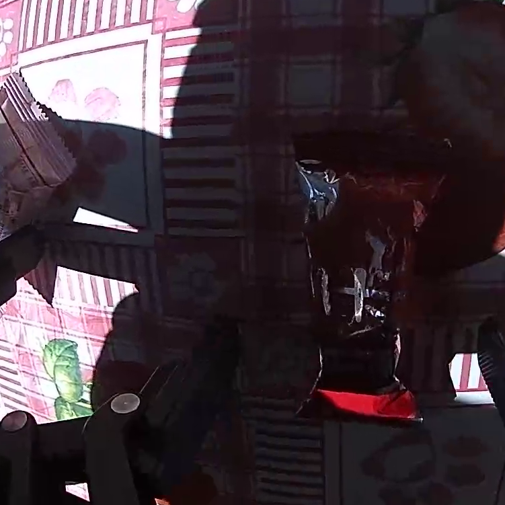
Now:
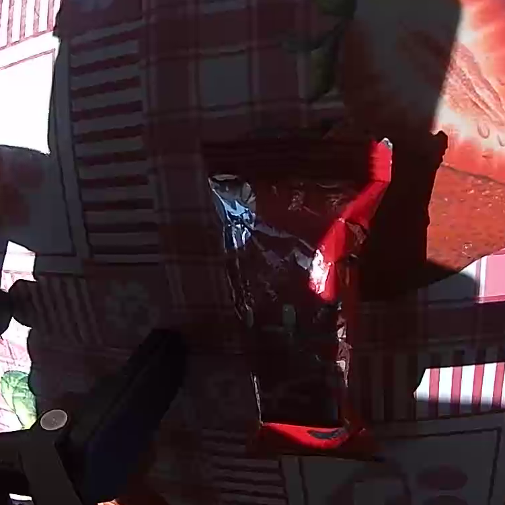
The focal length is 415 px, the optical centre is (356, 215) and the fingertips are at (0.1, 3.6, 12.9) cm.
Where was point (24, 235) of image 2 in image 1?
[97, 206]
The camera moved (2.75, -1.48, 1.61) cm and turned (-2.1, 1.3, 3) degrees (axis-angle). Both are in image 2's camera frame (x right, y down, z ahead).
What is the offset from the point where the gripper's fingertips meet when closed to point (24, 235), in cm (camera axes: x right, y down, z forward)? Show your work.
Match in image 1: (97, 206)
Lens distortion: too large to triangulate
Depth ~ 11.0 cm
Right of the camera ~ -11.6 cm
Down from the camera ~ 0.7 cm
Offset = (right, down, depth) - fingertips = (-11.6, 0.7, 11.0) - (0.1, 3.6, 12.9) = (-11.7, -2.9, -1.9) cm
Between the fingers? no
